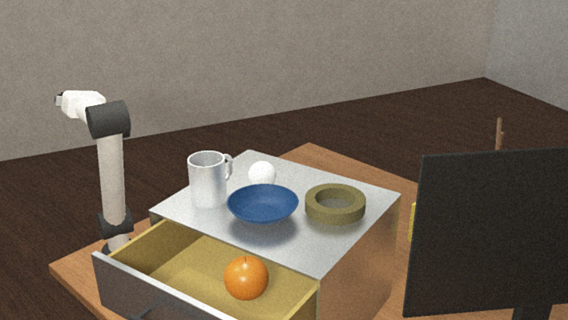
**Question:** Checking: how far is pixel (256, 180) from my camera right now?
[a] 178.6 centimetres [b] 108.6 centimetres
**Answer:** [b]

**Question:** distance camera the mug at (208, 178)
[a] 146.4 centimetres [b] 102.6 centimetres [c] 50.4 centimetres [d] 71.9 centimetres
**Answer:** [b]

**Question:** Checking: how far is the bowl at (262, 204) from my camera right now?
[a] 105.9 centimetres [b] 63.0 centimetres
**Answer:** [a]

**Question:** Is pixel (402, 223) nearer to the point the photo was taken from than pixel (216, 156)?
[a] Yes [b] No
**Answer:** [b]

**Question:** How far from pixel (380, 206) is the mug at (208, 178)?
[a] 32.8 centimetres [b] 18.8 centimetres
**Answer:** [a]

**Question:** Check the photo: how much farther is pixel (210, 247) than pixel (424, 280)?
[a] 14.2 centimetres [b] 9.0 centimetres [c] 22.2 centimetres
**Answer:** [c]

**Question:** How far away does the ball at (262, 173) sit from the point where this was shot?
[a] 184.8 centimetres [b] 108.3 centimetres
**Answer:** [b]

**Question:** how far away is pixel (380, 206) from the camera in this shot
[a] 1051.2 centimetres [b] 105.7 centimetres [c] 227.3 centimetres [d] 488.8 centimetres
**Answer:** [b]

